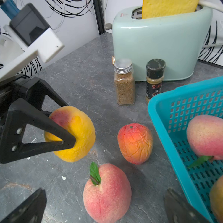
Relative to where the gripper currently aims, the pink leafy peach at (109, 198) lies 6 mm right and 98 mm down.
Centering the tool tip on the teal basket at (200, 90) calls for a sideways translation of 167 mm right.
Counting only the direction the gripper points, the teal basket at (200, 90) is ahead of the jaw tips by 152 mm.
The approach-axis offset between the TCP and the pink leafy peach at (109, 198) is 46 mm.
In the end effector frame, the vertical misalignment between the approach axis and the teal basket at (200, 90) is 20 mm up.
